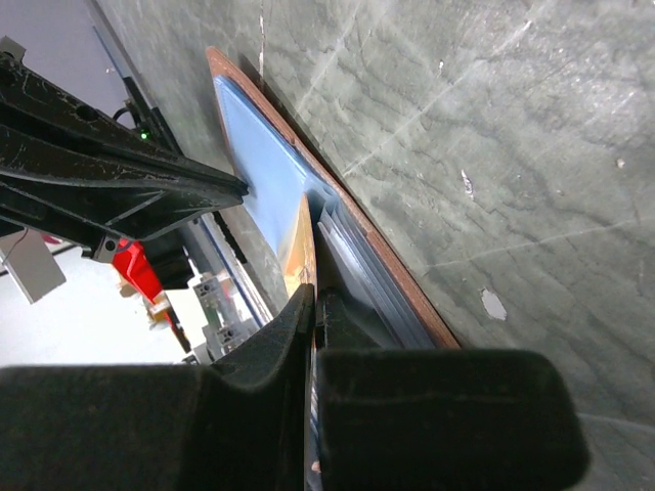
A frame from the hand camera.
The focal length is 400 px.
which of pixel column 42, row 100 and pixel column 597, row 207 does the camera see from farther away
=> pixel column 42, row 100
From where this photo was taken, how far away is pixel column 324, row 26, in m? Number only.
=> 0.106
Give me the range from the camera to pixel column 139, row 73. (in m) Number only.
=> 0.428
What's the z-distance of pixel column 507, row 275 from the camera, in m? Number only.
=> 0.087
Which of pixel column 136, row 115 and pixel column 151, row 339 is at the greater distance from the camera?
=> pixel column 151, row 339
